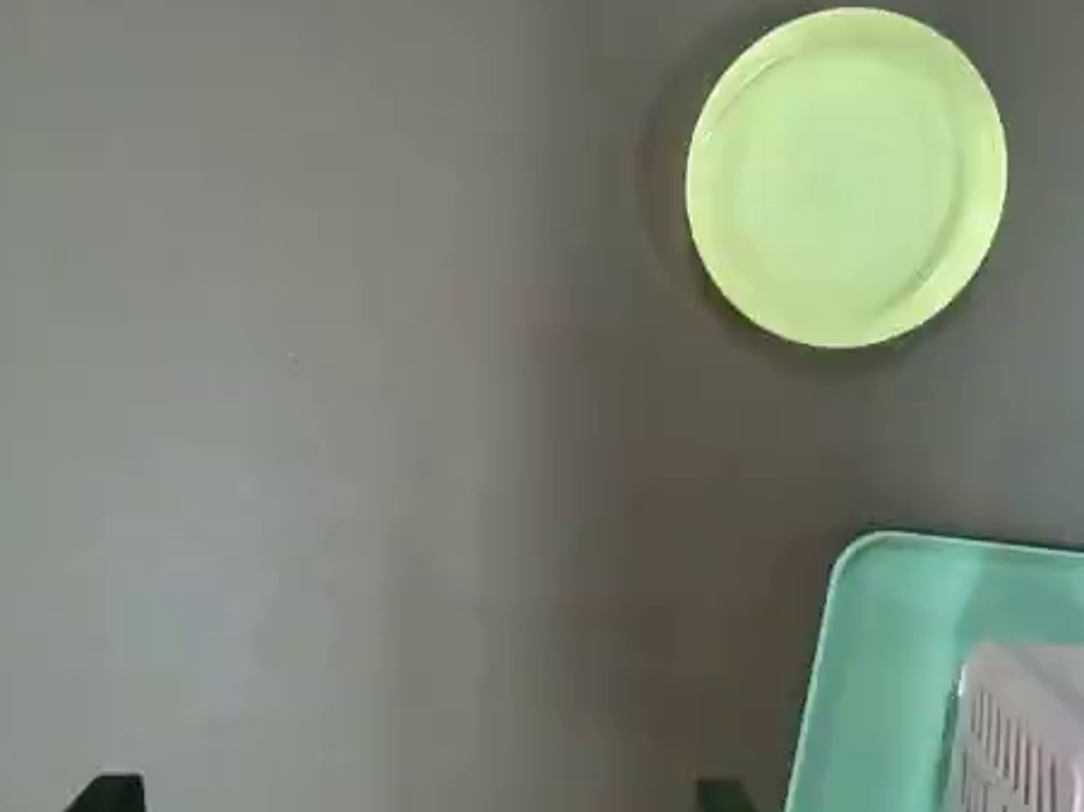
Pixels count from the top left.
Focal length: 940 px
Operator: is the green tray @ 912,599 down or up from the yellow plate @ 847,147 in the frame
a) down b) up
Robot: a
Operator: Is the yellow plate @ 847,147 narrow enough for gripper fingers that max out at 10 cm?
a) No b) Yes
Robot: a
